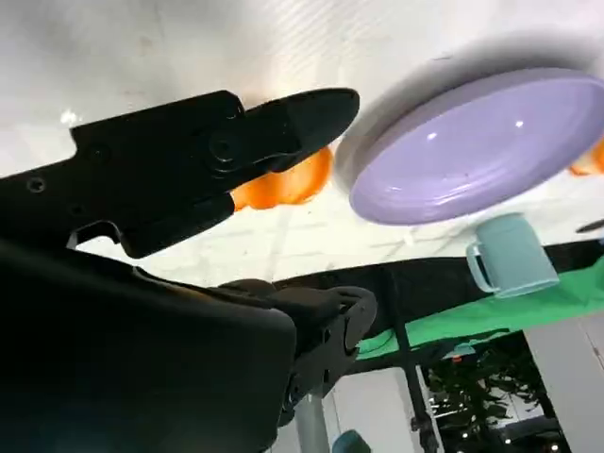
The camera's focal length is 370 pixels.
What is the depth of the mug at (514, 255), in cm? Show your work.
True size ~ 9.4 cm
Opposite edges: (473, 276), (539, 243)
Size in the image = sqrt((539 - 473)**2 + (276 - 243)**2) = 74 px
Distance from the camera = focal length * true size / size in the image = 370 * 9.4 / 74 = 47.0 cm
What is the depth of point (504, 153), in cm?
32.9
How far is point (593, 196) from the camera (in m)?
0.48
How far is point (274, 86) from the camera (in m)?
0.21
